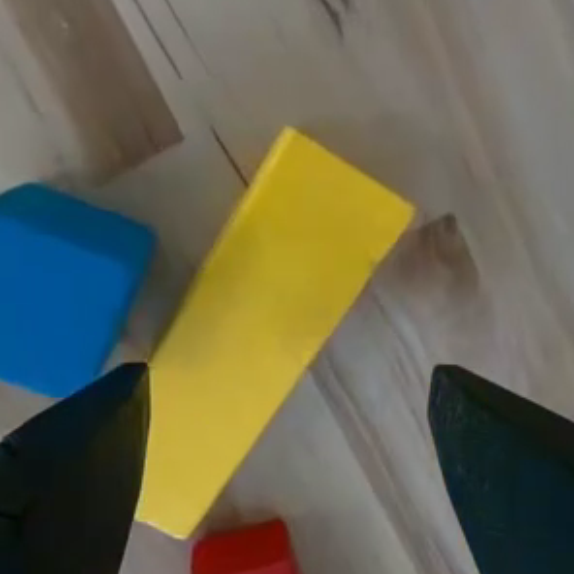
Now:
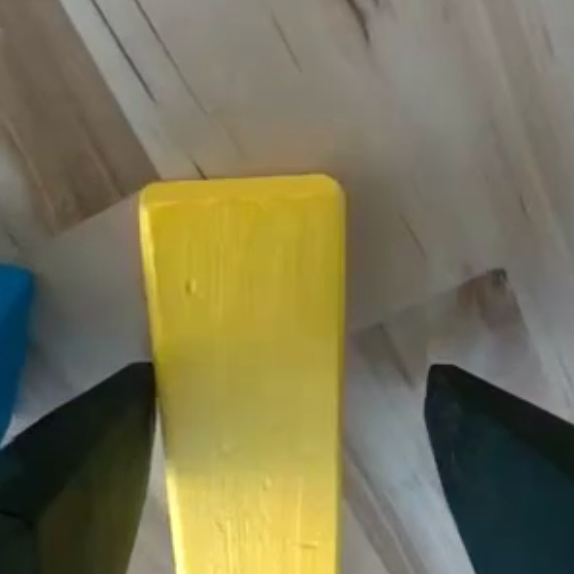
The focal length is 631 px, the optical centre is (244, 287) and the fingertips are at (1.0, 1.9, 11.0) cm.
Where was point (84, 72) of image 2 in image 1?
[130, 58]
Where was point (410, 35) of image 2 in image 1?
[374, 34]
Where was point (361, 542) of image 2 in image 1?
[345, 451]
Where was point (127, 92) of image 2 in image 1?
[161, 72]
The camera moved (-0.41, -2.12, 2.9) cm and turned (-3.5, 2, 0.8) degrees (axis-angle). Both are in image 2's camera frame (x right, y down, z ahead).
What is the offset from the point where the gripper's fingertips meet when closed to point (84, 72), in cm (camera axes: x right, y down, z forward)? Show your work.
Same point in image 1: (130, 58)
Lens distortion: small
With the camera's turn undone = (130, 58) rotated by (3.5, -2, -0.8) degrees = (100, 13)
Parallax in y = 13 - 72 = -59 px
Pixels from centre = 13 - 287 = -274 px
Depth = (focal length · move down - pixels from centre · move ahead) / parallax = (631 · (-2.12) - (-274) · 2.9) / (-59) = (-1337.72 - (-794.6)) / (-59) = -543.12 / (-59) = 9.2 cm
Right of the camera = (x - centre x) · depth / focal length = (84 - 244) · 9.2 / 631 = -2.3 cm
Down from the camera = (y - centre y) · depth / focal length = (72 - 287) · 9.2 / 631 = -3.1 cm
Offset = (right, down, depth) - fingertips = (-2.3, -3.1, 9.2) - (1.0, 1.9, 11.0) = (-3.3, -5.0, -1.8) cm
Is that point where the fingertips would close? no
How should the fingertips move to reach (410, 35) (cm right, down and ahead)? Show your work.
Same point in image 1: (374, 34)
Lens distortion: small
With the camera's turn undone = (374, 34) rotated by (3.5, -2, -0.8) degrees = (350, -12)
Parallax in x = 350 - 410 = -60 px
Pixels from centre = 350 - 244 = 106 px
Depth = (focal length · move right - pixels from centre · move ahead) / parallax = (631 · (-0.41) - 106 · 2.9) / (-60) = (-258.71 - 307.4) / (-60) = -566.11 / (-60) = 9.4 cm
Right of the camera = (x - centre x) · depth / focal length = (410 - 244) · 9.4 / 631 = 2.5 cm
Down from the camera = (y - centre y) · depth / focal length = (35 - 287) · 9.4 / 631 = -3.8 cm
Offset = (right, down, depth) - fingertips = (2.5, -3.8, 9.4) - (1.0, 1.9, 11.0) = (1.5, -5.7, -1.6) cm
Is that point where the fingertips would close? no
